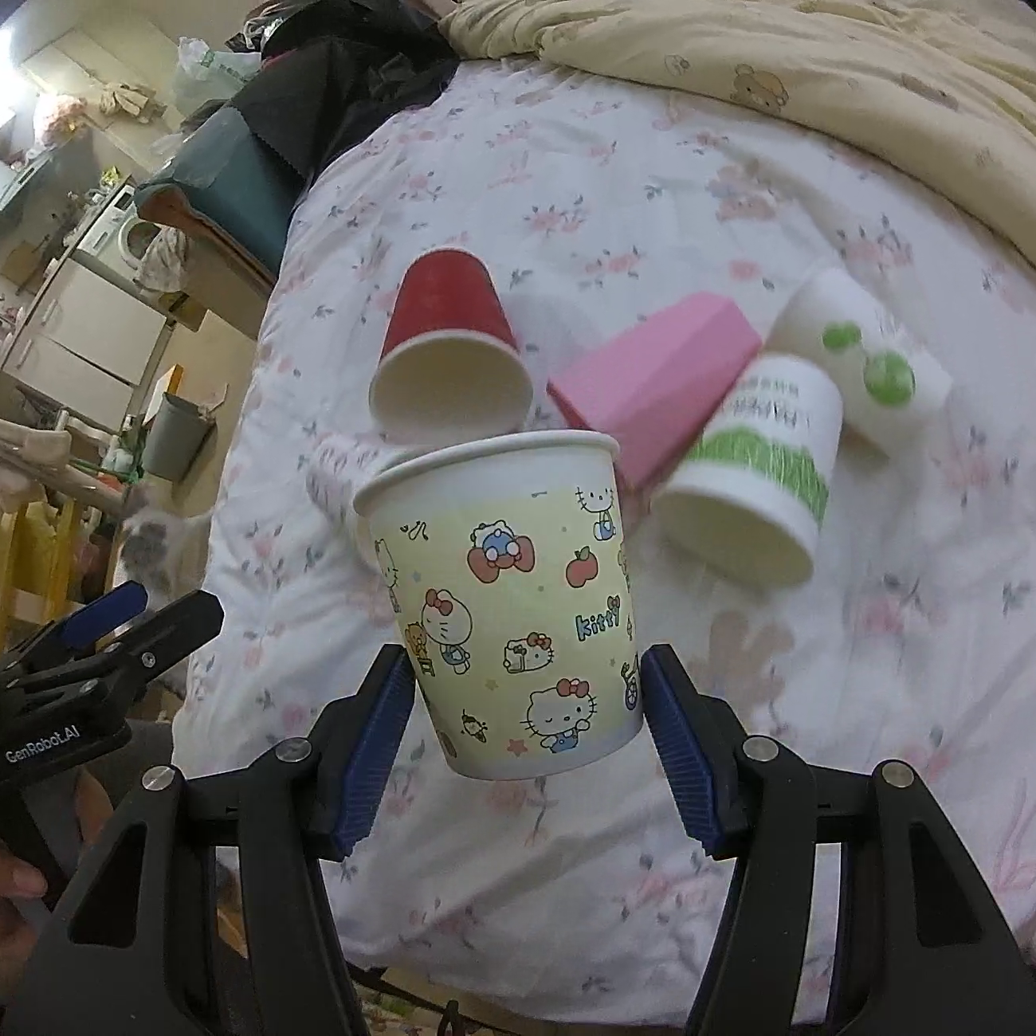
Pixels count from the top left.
Planning a pinch grasp on the yellow cartoon-print paper cup seen at <500, 551>: how wide is it?
Answer:
5.1 cm.
How far is the flowery bed sheet seen at <535, 879> located from the yellow cartoon-print paper cup seen at <500, 551>?
Answer:
18.1 cm.
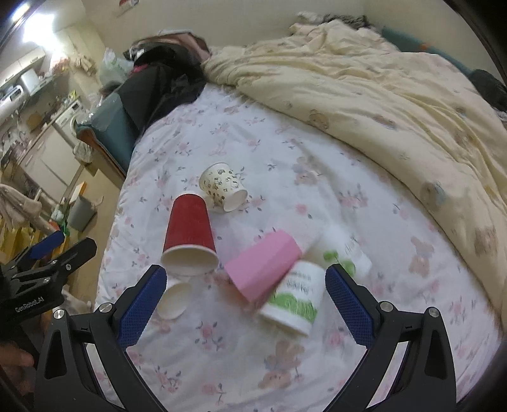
How far is the floral bedsheet seen at <217, 358> located from the yellow cartoon-print paper cup seen at <219, 181>?
Answer:
28.6 cm.
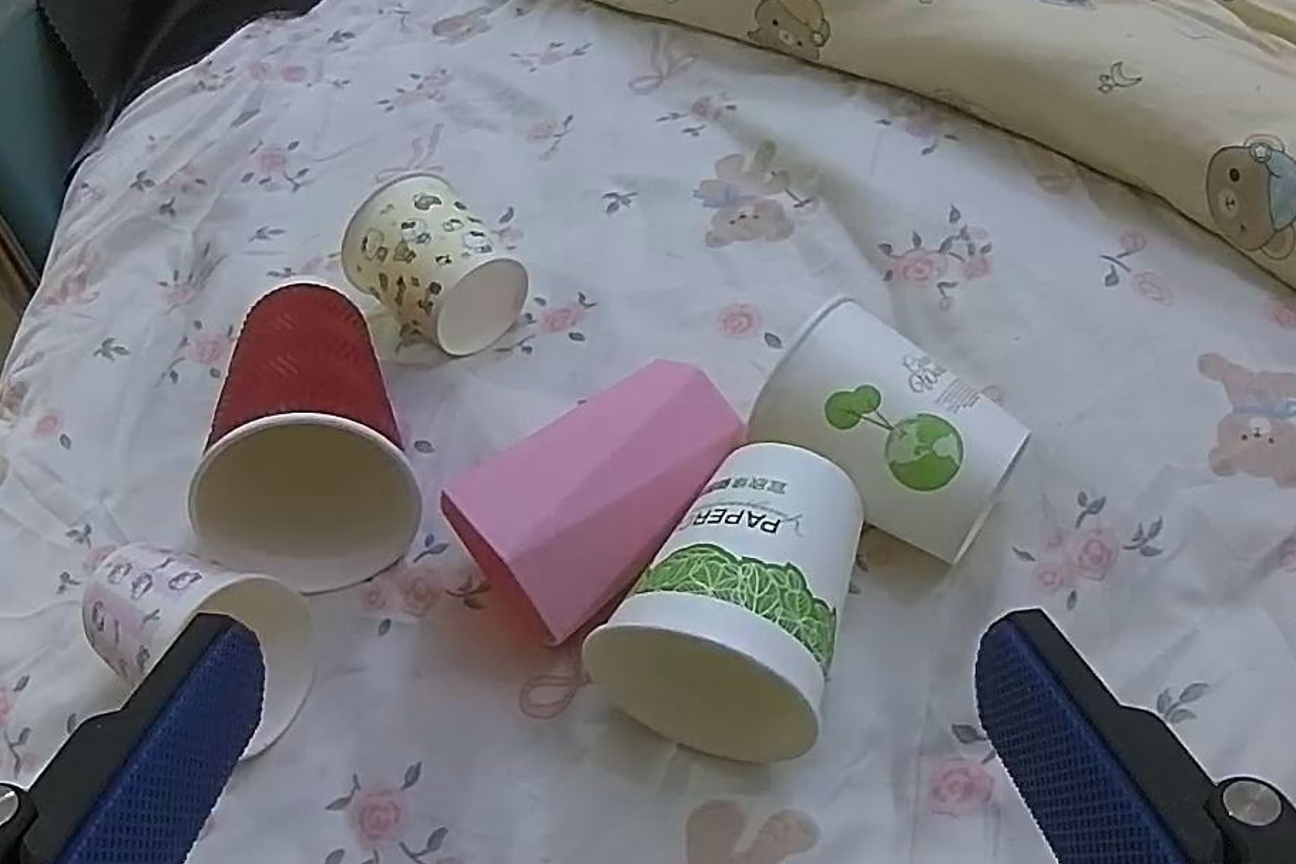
How far is the green globe seen at <919, 449> located from the green-label paper cup seen at <721, 648>?
Answer:
9.5 cm.
